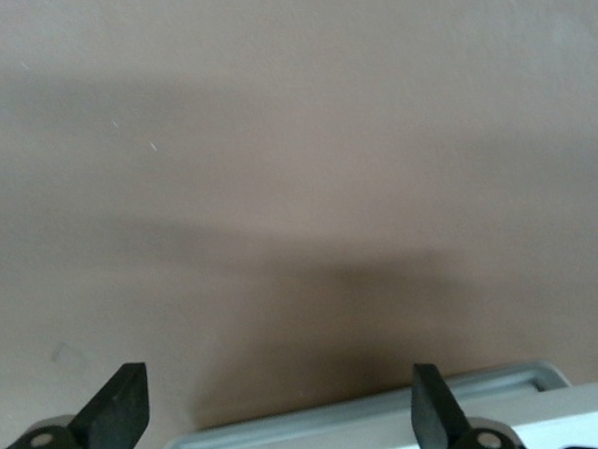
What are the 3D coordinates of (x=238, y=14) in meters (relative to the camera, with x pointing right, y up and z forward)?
(-0.032, 0.113, 0.243)

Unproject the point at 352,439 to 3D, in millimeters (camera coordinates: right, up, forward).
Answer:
(21, -85, 180)

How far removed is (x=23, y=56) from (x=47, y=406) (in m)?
0.25

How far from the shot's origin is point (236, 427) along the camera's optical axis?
334 mm

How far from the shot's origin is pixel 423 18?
23.8 cm

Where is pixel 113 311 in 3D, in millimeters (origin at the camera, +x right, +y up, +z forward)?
(-128, -60, 315)

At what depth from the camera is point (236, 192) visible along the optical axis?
279 millimetres

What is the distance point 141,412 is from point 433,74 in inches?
8.49

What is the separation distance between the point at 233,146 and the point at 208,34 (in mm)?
63

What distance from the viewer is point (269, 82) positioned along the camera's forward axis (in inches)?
10.03

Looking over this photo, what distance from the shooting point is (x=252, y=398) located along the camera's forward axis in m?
0.34

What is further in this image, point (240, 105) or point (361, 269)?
point (361, 269)

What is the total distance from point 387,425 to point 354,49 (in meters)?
0.19

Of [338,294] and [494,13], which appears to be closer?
[494,13]

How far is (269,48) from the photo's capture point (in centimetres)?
24.8

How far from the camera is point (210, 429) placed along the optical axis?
1.139 feet

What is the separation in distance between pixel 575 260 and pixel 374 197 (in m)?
0.14

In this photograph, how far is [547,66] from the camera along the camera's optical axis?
242 mm

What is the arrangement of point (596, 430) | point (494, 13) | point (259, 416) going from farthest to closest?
1. point (259, 416)
2. point (494, 13)
3. point (596, 430)

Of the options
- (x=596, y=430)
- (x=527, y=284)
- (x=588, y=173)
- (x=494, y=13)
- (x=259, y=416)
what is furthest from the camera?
(x=259, y=416)

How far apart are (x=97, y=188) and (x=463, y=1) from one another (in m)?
0.24

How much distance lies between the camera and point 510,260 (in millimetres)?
284

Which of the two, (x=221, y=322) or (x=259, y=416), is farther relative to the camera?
(x=259, y=416)
